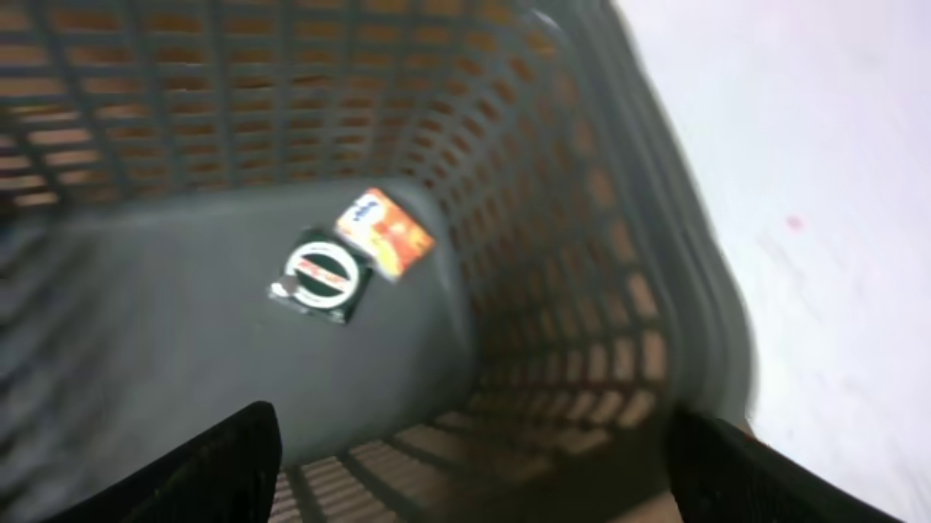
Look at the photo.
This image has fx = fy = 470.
### Drag the basket at (x=698, y=291) horizontally toward the nearest side edge of the frame. Which of its sides is at the front, left or right?
(A) right
(B) left
(A)

### Suppose a robot drags the basket at (x=698, y=291) a little to the right. Relative to the image, is that toward the centre or away from the centre?
(A) away from the centre
(B) toward the centre
(A)

